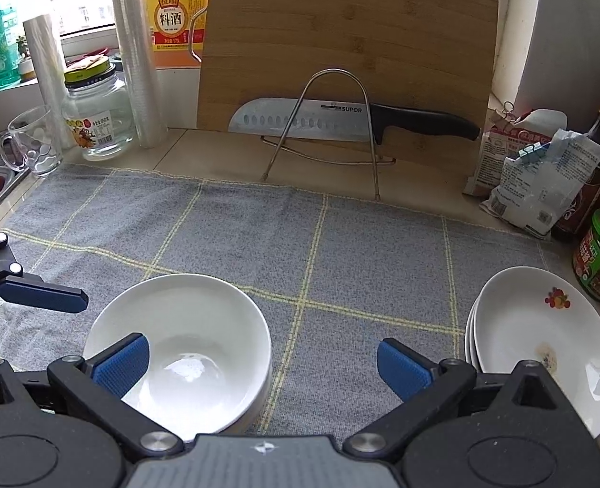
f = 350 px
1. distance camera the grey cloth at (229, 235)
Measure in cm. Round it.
Roughly 37 cm.
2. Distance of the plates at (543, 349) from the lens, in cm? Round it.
That's 27 cm.
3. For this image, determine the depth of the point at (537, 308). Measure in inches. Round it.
12 in.
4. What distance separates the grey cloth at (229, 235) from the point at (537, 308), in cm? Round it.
About 33 cm.
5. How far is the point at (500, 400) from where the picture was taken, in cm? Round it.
About 7 cm from the camera.
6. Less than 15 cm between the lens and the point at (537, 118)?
Nope
